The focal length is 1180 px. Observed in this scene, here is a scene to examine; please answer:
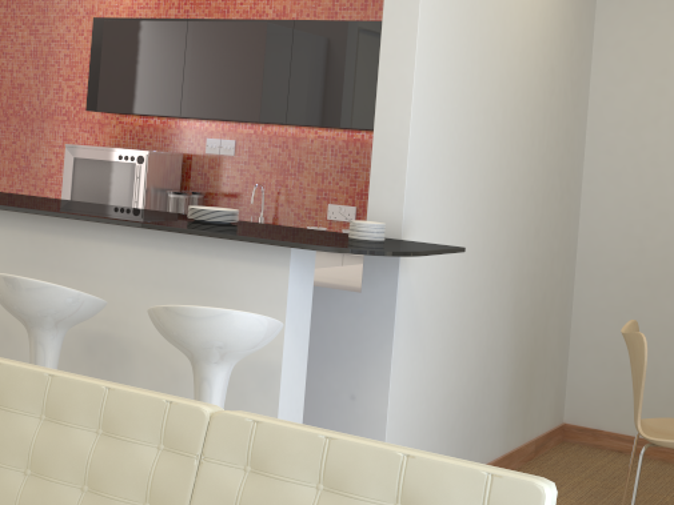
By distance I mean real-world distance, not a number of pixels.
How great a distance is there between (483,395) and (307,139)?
8.37 ft

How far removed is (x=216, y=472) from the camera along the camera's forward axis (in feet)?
8.83

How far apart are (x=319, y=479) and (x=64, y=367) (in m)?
2.38

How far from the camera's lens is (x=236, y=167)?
314 inches

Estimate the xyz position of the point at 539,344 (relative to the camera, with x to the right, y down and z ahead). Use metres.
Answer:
(1.07, 0.48, 6.49)

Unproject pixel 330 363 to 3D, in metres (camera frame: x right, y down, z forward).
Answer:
(-0.03, 0.45, 4.89)

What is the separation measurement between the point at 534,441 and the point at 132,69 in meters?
3.58

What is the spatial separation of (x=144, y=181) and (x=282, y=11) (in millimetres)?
1460

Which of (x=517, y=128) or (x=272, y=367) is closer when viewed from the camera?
(x=272, y=367)

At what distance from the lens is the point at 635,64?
6.75m

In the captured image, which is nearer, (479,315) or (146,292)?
(146,292)

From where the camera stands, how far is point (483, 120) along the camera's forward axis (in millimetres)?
5407

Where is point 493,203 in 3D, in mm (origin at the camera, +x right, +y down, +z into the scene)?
(726, -236, 5624)

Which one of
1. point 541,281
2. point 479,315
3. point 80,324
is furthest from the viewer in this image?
point 541,281

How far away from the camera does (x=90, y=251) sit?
4.65m

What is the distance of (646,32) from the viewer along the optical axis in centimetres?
672

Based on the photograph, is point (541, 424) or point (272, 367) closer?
point (272, 367)

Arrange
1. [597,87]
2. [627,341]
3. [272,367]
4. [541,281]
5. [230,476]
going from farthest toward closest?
[597,87] → [541,281] → [627,341] → [272,367] → [230,476]

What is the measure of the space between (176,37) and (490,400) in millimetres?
3351

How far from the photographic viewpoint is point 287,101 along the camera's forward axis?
737cm

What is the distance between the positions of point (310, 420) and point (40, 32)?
16.2 feet

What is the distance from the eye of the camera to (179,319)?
3779 mm

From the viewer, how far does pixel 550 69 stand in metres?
6.20
